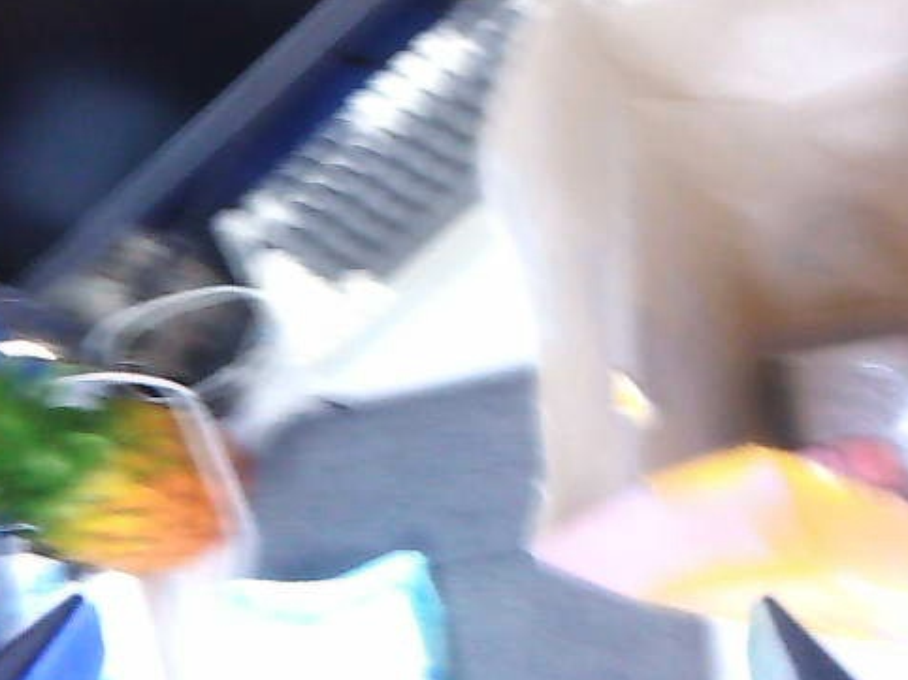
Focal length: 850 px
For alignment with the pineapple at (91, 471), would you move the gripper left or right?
From what I can see, left.
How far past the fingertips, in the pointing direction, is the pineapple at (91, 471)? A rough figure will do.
28 cm or so.
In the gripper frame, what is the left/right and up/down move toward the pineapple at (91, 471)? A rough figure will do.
It's 21 cm to the left and 24 cm down in the gripper's frame.
